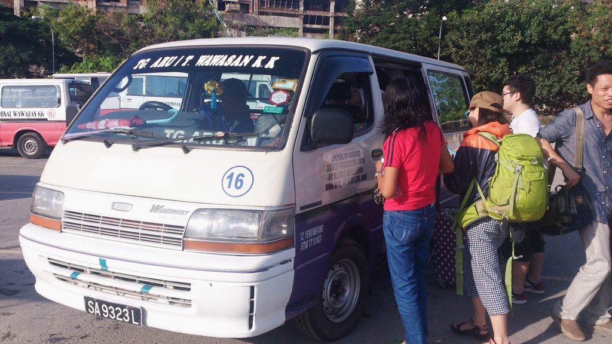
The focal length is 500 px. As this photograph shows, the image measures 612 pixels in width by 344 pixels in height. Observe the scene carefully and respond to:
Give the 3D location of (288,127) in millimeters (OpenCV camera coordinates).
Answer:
(-110, -279, 3102)

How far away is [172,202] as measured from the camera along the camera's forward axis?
2.89m

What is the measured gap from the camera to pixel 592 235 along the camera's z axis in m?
3.66

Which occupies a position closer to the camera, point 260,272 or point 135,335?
point 260,272

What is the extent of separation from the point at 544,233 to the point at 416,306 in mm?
1709

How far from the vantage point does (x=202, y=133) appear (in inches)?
131

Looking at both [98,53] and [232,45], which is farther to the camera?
[98,53]

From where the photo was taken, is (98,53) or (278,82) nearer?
(278,82)

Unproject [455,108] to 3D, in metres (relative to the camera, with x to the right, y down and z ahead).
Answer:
(1.76, -0.75, 5.84)

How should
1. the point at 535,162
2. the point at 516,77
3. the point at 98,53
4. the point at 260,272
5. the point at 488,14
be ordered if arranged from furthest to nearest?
the point at 98,53
the point at 488,14
the point at 516,77
the point at 535,162
the point at 260,272

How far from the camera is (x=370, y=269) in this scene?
4.05 metres

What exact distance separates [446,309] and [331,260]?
1.61 meters

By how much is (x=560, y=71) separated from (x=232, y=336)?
35925 millimetres

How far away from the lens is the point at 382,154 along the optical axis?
4.05m

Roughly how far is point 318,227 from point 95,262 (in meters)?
1.34

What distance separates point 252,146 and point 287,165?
0.28 metres

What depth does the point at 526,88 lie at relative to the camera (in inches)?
166

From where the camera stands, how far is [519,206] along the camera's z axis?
316cm

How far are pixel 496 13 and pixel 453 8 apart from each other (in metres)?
6.63

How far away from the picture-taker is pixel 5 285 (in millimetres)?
4617

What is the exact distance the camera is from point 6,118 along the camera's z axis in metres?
14.2

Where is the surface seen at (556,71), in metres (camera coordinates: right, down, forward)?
(16.86, -6.77, 33.31)

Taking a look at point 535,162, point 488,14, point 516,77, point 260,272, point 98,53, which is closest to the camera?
point 260,272
